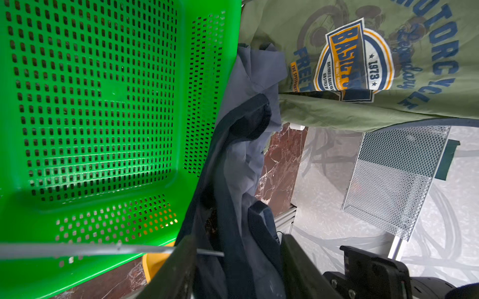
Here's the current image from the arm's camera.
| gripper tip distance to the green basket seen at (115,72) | 10.2in |
